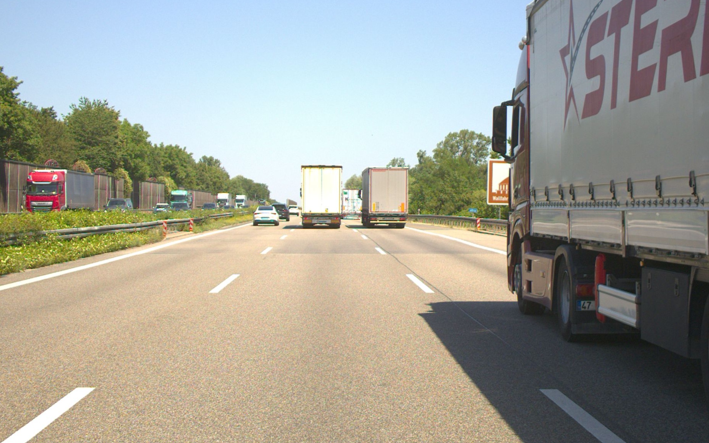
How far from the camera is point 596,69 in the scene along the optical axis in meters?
13.0

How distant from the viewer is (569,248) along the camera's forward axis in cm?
1635

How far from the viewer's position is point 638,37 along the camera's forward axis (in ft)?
36.8

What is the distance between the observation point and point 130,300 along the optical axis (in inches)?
807

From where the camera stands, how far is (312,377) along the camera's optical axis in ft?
37.3

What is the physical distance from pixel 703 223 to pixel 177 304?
1159 centimetres

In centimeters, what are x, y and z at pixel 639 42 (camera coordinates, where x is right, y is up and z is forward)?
(242, 152, 1122)

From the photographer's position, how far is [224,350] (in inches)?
540

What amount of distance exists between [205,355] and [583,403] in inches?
175

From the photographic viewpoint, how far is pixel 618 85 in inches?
472

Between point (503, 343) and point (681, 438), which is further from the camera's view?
point (503, 343)

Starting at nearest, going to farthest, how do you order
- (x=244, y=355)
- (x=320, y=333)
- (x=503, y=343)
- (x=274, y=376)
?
(x=274, y=376) → (x=244, y=355) → (x=503, y=343) → (x=320, y=333)

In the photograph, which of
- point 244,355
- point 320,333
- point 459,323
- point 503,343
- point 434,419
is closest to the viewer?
point 434,419

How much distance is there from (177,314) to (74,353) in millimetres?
4602

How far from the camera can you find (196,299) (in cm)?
2053

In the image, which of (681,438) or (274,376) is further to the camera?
(274,376)

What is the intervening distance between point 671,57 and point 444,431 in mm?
3374

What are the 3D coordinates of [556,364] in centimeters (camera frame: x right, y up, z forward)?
(193, -137, 1264)

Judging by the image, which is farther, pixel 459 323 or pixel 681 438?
pixel 459 323

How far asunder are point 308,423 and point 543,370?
3512 mm

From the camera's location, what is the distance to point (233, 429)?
892 cm

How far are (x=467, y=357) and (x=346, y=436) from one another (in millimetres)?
4553

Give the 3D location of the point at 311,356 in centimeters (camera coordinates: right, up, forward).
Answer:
(-43, -134, 1316)
